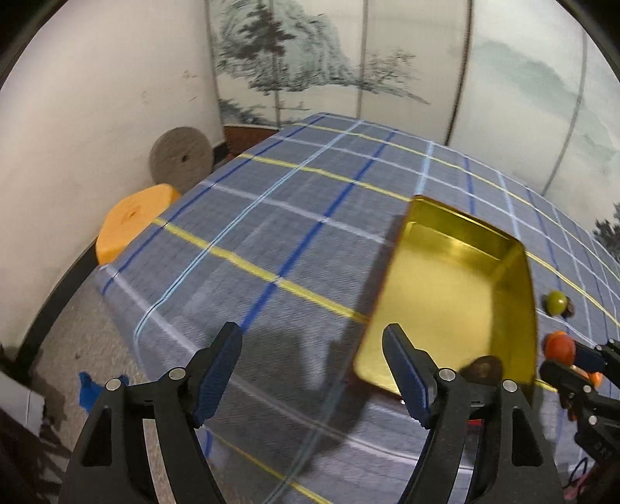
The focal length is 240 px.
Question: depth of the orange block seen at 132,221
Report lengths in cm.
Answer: 56.0 cm

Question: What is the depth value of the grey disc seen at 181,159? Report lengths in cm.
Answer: 125.6 cm

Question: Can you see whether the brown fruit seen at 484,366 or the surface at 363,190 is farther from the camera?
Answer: the surface at 363,190

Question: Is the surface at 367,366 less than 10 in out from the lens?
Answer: yep

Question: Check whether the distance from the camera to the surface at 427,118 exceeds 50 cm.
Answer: yep

